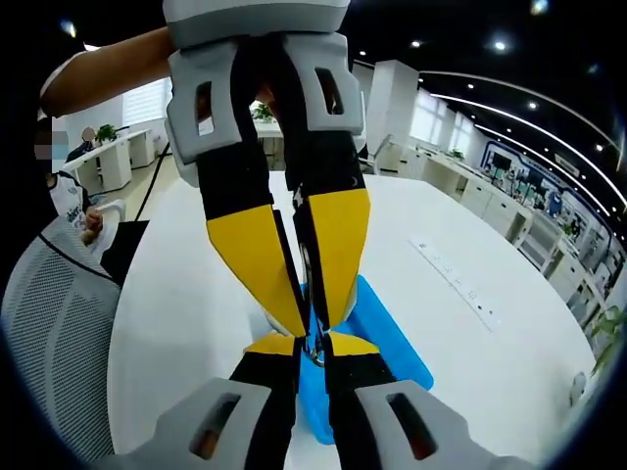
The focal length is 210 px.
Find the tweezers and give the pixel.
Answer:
[306,283]

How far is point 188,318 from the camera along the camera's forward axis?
0.212 m

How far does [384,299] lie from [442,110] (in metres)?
6.056

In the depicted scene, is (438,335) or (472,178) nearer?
(438,335)

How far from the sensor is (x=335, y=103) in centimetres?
6.7

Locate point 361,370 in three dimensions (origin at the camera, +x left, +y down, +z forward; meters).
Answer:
(-0.017, 0.051, 0.067)

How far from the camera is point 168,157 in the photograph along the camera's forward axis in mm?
3304

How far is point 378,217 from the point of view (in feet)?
1.691

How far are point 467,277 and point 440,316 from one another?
168 millimetres

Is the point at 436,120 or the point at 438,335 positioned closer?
the point at 438,335

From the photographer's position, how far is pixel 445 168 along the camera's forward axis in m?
2.621

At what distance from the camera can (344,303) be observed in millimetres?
68

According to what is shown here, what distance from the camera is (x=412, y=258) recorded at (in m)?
0.394

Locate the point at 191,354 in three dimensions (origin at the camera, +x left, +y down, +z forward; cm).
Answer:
(13.9, 12.9, 17.5)

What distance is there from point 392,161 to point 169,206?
168.76 inches

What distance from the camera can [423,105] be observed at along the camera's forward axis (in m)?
3.804

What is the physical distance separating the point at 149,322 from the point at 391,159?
175.38 inches

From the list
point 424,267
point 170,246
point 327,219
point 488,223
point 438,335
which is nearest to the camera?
point 327,219
